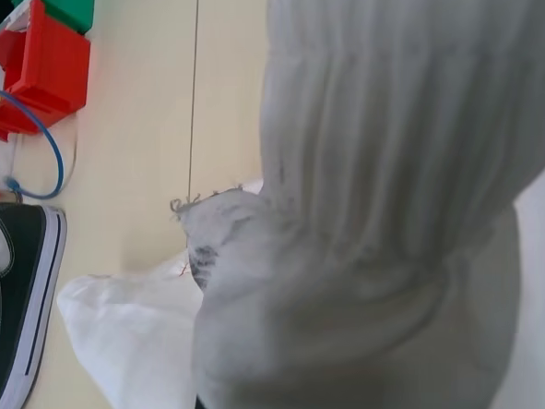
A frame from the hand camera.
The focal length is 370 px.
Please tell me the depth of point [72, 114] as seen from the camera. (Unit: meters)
0.47 meters
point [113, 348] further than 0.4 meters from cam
Nope
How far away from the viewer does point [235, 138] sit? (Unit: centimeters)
29 centimeters
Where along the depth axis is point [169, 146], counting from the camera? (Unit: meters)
0.34 meters
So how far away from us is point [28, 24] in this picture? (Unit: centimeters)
41 centimeters
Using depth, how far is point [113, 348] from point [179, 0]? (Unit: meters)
0.34 meters
